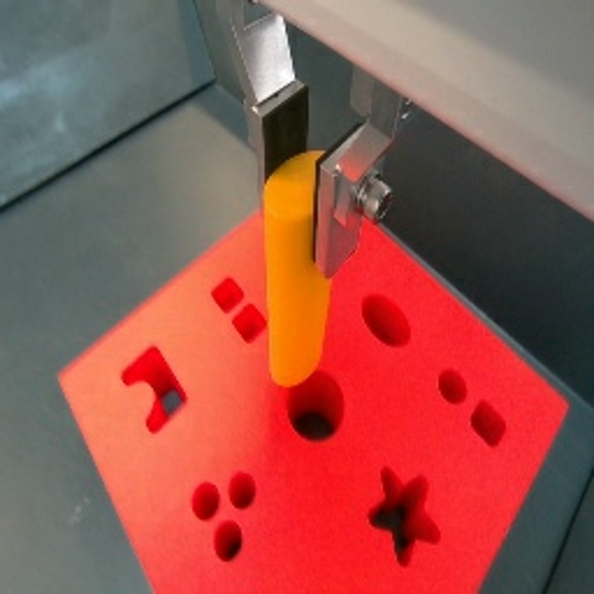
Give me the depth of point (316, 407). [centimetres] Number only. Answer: 26
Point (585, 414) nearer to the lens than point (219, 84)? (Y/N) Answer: Y
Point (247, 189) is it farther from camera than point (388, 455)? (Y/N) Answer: Y
